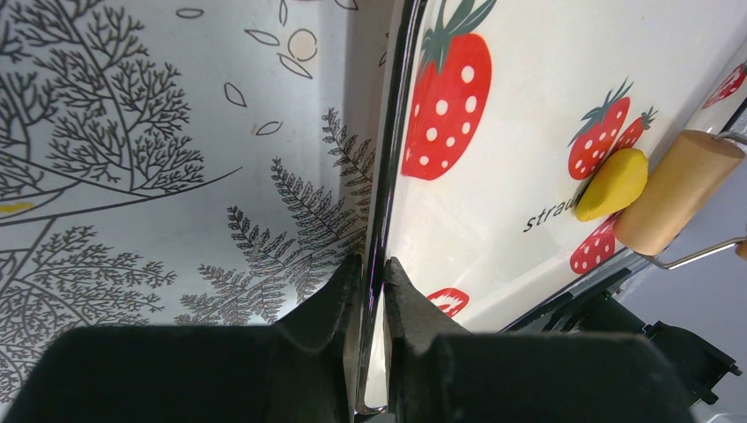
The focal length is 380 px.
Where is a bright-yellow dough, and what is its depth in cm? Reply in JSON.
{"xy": [618, 182], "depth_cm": 22.8}
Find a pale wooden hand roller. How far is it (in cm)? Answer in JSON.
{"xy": [701, 159], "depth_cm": 24.1}
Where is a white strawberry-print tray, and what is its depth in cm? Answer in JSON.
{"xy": [556, 83], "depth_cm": 15.0}
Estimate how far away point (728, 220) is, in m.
0.606
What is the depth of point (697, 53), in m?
0.210
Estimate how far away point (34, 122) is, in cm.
6.8
